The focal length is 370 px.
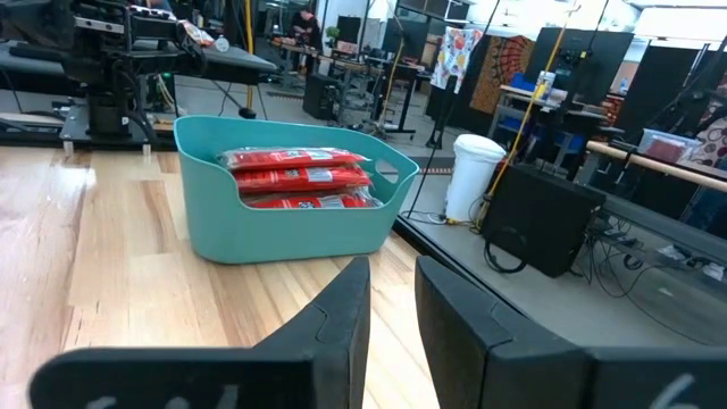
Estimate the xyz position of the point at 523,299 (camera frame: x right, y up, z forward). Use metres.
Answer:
(0.896, -0.516, 2.020)

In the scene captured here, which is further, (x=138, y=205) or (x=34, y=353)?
(x=138, y=205)

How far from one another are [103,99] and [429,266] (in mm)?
679

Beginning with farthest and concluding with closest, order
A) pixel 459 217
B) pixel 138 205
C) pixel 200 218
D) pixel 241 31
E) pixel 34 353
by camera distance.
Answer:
pixel 459 217 > pixel 241 31 > pixel 138 205 > pixel 200 218 > pixel 34 353

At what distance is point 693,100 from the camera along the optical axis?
2.44 m

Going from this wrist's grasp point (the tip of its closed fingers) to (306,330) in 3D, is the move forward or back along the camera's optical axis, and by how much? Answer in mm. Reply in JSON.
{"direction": "back", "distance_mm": 47}

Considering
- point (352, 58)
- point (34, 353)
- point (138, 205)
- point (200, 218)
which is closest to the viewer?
point (34, 353)

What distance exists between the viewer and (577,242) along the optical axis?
88.04 inches

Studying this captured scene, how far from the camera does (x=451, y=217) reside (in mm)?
2842

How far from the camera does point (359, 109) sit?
4.93 metres

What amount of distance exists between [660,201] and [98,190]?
291.8cm

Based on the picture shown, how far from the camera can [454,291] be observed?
81mm

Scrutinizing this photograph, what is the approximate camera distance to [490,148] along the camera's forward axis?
8.534ft

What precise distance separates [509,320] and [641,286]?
120.95 inches

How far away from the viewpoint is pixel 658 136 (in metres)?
2.22

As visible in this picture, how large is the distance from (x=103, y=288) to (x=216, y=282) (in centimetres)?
9.6

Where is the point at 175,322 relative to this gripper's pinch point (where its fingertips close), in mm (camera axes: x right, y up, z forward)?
(-169, -80, 202)

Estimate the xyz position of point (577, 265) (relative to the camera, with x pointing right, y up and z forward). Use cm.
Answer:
(151.8, -41.6, 255.5)

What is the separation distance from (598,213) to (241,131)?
241.6 cm

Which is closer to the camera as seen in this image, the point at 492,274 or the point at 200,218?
the point at 200,218

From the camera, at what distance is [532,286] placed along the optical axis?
7.067 feet

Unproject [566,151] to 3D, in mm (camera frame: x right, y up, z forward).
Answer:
(1596, 422, 2837)

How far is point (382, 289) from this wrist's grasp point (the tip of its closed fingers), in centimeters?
31.7

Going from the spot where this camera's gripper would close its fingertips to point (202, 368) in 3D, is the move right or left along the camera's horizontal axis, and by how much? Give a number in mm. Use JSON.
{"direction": "left", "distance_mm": 25}

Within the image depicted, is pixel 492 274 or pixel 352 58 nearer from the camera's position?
pixel 492 274

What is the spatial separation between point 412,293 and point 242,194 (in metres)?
0.22

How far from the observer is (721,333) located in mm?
2123
